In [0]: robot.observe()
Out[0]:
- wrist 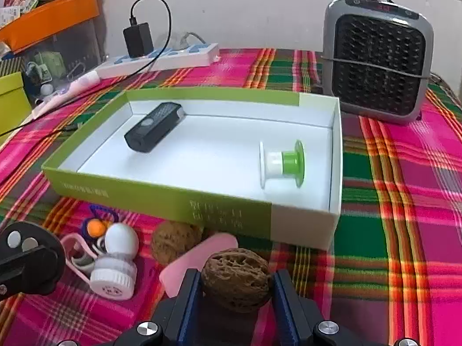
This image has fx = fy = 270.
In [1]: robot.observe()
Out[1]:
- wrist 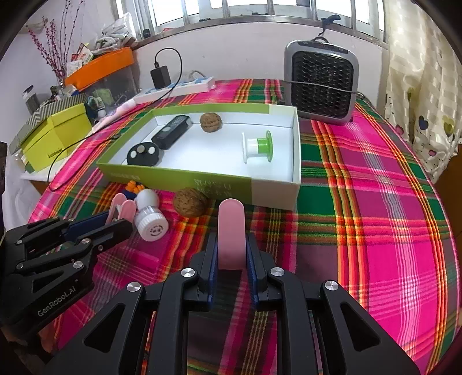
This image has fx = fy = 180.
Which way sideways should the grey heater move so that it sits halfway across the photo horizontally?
left
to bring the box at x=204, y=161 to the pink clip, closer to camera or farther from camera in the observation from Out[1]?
closer
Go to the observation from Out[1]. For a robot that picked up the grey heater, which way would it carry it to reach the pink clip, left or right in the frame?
left
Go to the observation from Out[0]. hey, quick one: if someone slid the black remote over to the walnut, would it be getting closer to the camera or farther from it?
closer
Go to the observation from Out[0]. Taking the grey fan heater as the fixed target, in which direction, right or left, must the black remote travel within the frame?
right
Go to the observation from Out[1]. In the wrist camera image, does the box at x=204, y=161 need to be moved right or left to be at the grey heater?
right
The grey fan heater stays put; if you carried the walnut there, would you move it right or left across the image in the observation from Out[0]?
right
